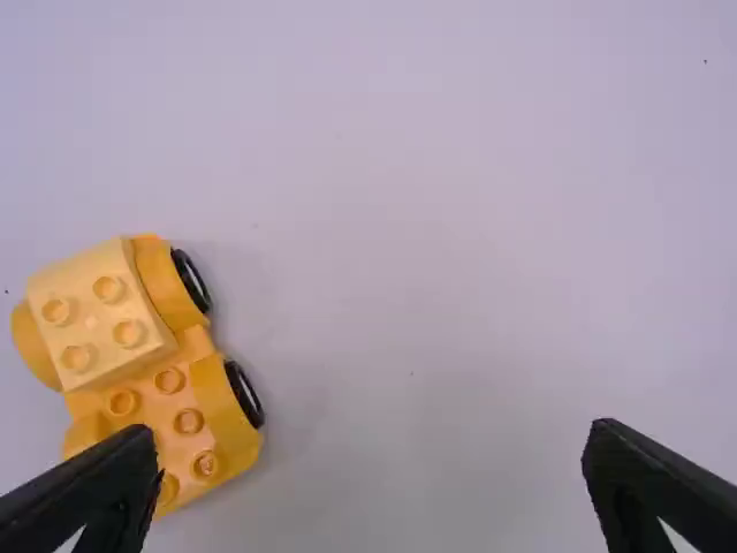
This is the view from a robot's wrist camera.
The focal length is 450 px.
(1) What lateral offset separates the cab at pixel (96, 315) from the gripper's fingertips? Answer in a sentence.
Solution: In the left-right direction, the cab at pixel (96, 315) is displaced from the claw by 3.5 in to the left.
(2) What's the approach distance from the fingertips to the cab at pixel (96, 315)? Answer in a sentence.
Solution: Measured along the approach axis, the fingertips are short of the cab at pixel (96, 315) by 2.1 in.
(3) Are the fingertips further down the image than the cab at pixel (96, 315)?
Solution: Yes.
